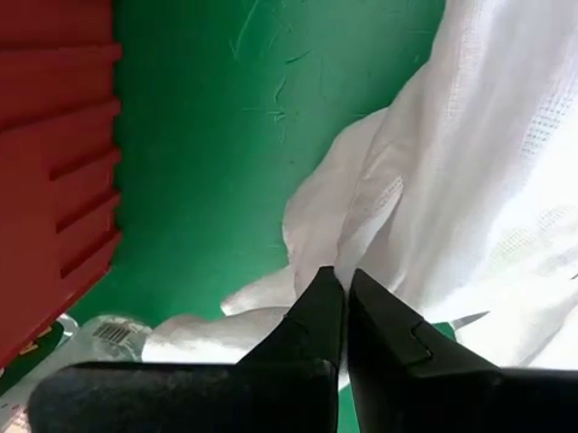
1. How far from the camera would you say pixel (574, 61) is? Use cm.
12.4
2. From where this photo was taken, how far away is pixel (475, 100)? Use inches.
5.3
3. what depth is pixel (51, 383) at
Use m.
0.036
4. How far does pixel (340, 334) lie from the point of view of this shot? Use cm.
7.1
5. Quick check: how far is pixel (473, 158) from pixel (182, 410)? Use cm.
13.1
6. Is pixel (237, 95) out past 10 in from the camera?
No.
